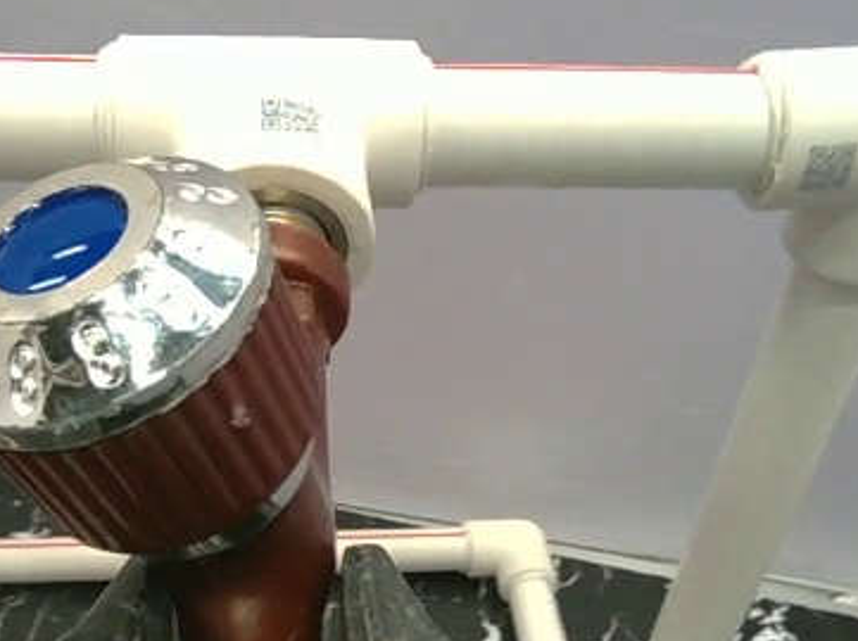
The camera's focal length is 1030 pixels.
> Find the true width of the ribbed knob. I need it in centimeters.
4.8 cm
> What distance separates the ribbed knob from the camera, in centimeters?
10.7 cm
